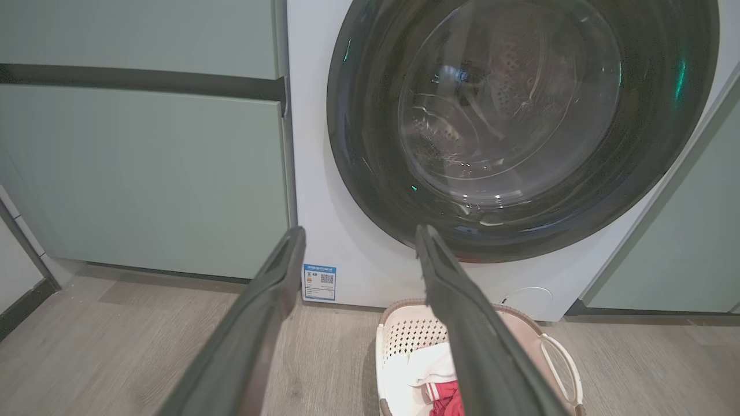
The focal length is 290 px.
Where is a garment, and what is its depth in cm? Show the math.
Position in the image: (430, 367)
Opposite edges: (425, 347), (432, 382)
Size in the image = sqrt((432 - 425)**2 + (382 - 347)**2) = 36 px
Actual size ~ 6.7 cm
Depth = focal length * actual size / size in the image = 290 * 6.7 / 36 = 54.0 cm
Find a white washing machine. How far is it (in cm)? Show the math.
Position in the image: (497, 114)
Opposite edges: (295, 160), (674, 160)
Size in the image = 674 - 295 = 379 px
Actual size ~ 54.6 cm
Depth = focal length * actual size / size in the image = 290 * 54.6 / 379 = 41.8 cm
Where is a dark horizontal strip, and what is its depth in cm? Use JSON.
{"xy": [142, 80], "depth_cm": 40.5}
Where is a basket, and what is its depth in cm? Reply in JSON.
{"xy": [412, 330], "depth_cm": 55.7}
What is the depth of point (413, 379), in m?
0.536
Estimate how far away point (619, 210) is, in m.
0.418
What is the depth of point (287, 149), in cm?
44.9
